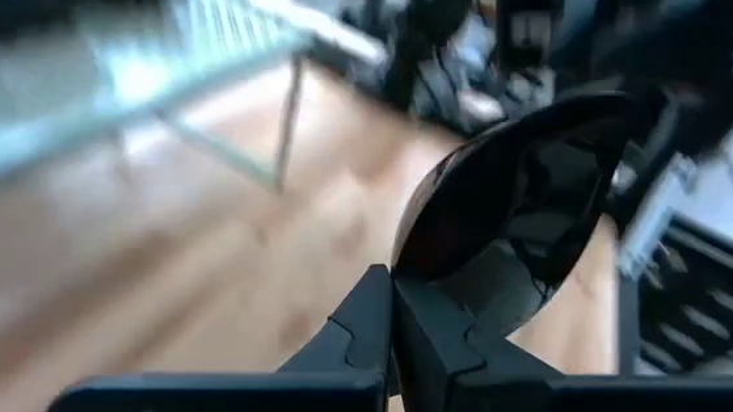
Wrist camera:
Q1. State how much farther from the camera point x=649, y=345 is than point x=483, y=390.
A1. About 57.1 cm.

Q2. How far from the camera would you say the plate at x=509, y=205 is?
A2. About 11.3 cm.

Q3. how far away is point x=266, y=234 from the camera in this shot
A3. About 38.1 cm.

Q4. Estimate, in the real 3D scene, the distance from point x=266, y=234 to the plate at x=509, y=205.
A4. About 29.8 cm.

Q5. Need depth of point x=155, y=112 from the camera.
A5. About 22.2 cm.

